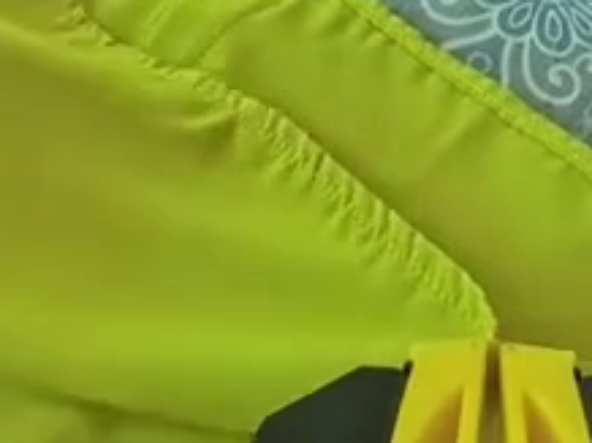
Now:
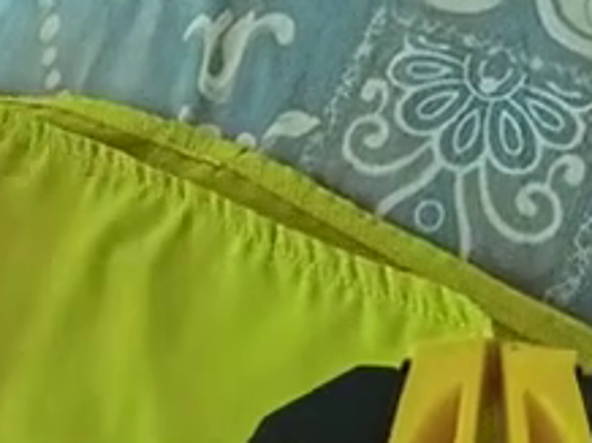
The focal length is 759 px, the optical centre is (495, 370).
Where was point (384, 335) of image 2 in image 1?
[429, 130]
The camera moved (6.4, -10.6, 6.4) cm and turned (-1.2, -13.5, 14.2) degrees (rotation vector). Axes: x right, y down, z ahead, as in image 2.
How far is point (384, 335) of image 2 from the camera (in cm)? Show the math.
In image 1: (429, 130)
Lens distortion: small
Without the rotation = (429, 130) rotated by (1.2, 13.5, -14.2) degrees = (548, 114)
Disparity in y = 114 - 335 = -221 px
Pixels from centre = 114 - 370 = -256 px
Depth = (focal length * move down - pixels from centre * move ahead) / disparity = (759 * (-10.6) - (-256) * 6.4) / (-221) = (-8045.4 - (-1638.4)) / (-221) = -6407 / (-221) = 29.0 cm
